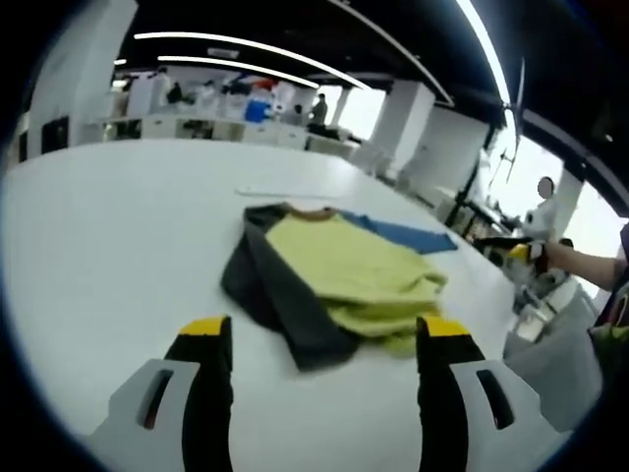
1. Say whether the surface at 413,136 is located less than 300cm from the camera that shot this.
No
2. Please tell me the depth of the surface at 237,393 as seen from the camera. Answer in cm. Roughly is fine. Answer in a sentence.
The distance from the camera to the surface at 237,393 is 12cm.
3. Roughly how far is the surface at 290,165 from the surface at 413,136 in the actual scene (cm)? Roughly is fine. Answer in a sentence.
The direct distance between the surface at 290,165 and the surface at 413,136 works out to 419cm.
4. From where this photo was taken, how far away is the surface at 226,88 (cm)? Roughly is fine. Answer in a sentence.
From the viewpoint of this photo, the surface at 226,88 is 435cm away.
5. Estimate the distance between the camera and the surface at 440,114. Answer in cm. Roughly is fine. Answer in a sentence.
The z-distance from the camera to the surface at 440,114 is 385cm.
